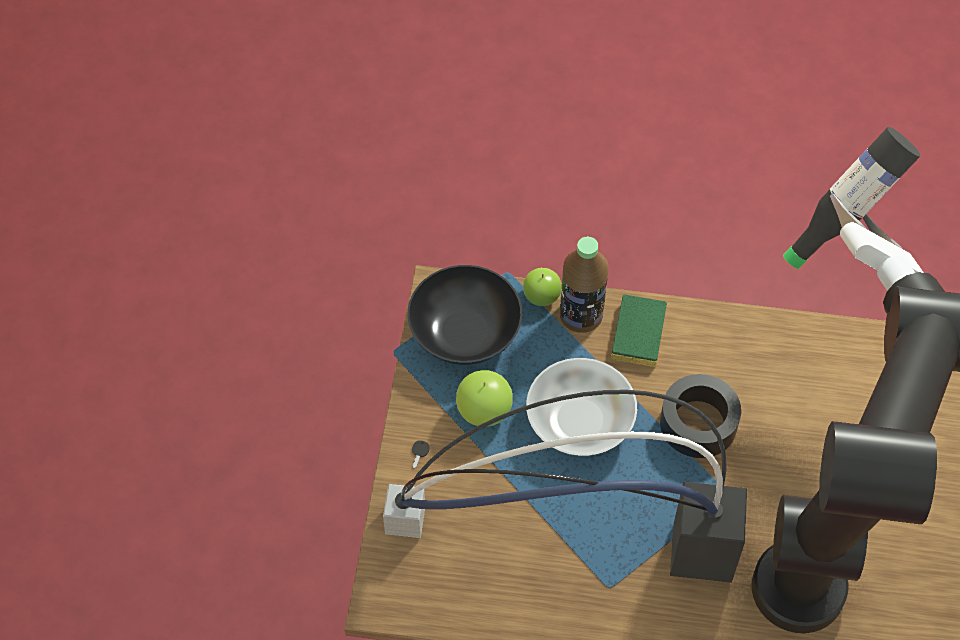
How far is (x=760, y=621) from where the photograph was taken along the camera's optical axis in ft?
7.629

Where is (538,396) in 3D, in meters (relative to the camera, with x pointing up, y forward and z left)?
(-0.114, 2.481, -0.087)

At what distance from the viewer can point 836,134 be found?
367.8cm

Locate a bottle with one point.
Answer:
[856,191]

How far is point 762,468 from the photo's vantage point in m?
2.449

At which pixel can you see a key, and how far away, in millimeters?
[420,451], 2461 millimeters

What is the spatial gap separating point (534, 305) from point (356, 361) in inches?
33.87

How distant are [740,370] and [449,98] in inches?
55.35

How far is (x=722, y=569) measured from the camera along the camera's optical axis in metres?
2.316

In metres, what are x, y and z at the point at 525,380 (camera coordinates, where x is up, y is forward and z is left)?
(-0.091, 2.524, -0.069)

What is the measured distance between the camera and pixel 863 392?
251.5cm

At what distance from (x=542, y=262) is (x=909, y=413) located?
1688mm

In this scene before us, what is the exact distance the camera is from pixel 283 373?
11.040 feet

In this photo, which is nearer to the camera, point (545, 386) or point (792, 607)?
point (792, 607)

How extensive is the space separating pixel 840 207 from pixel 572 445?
52.4cm

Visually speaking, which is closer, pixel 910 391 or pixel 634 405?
pixel 910 391

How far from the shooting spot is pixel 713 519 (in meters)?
2.248

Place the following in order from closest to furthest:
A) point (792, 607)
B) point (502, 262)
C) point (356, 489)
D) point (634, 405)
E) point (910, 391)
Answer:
1. point (910, 391)
2. point (792, 607)
3. point (634, 405)
4. point (356, 489)
5. point (502, 262)

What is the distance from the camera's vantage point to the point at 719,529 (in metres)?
2.240
